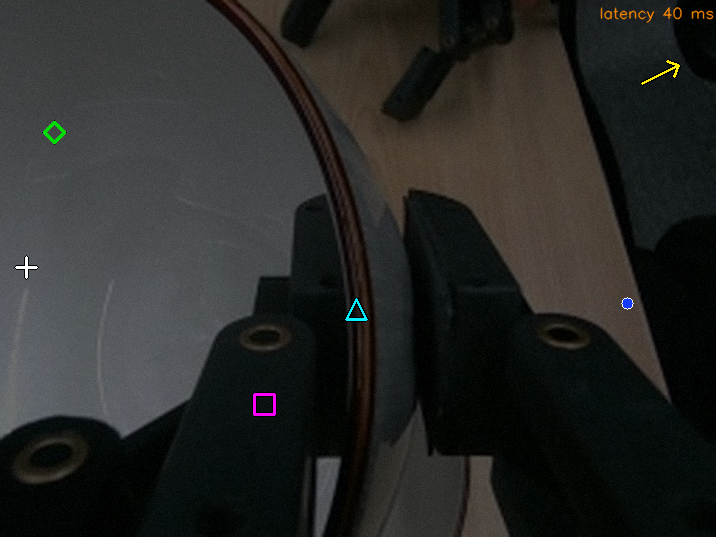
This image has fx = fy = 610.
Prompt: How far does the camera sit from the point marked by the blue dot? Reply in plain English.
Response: Approximately 27.1 cm.

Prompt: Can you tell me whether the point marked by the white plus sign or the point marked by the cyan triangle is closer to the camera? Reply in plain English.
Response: The point marked by the cyan triangle, it seems.

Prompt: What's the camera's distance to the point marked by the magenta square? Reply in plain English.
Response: Depth: 6.4 cm.

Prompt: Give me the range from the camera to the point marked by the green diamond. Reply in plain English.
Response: Around 14.6 cm.

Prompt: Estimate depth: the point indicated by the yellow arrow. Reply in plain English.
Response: 119.2 cm.

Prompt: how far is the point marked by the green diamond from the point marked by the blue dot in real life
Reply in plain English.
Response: approx 23.5 cm

